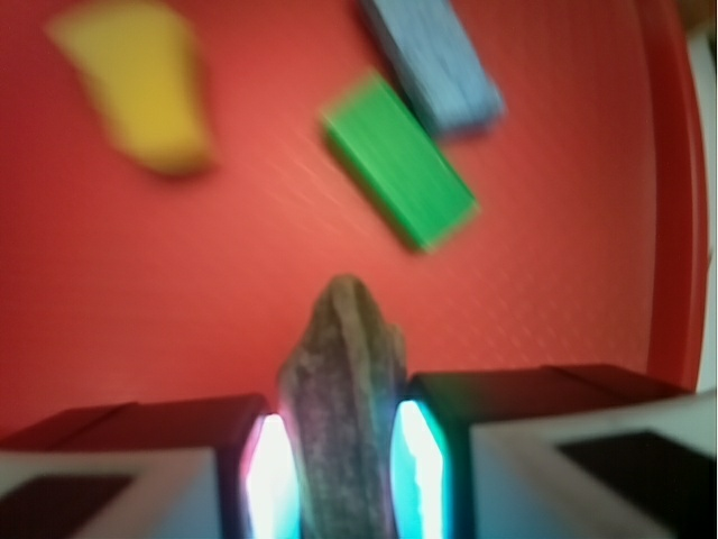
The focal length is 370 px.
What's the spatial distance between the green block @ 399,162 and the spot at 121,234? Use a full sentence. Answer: The 3D distance between the green block @ 399,162 and the spot at 121,234 comes to 11.3 centimetres.
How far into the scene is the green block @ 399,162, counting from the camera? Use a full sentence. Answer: The camera is separated from the green block @ 399,162 by 13.4 centimetres.
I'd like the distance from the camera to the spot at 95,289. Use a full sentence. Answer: By my estimate, the spot at 95,289 is 14.6 centimetres from the camera.
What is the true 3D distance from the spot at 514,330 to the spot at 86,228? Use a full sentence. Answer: The distance separating the spot at 514,330 and the spot at 86,228 is roughly 18.2 centimetres.
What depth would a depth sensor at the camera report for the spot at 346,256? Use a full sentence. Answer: From the lens, the spot at 346,256 is about 15.0 centimetres away.
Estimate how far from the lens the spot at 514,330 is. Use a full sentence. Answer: In this image, the depth of the spot at 514,330 is roughly 15.6 centimetres.
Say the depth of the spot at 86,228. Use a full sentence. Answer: The spot at 86,228 has a depth from the camera of 14.4 centimetres.
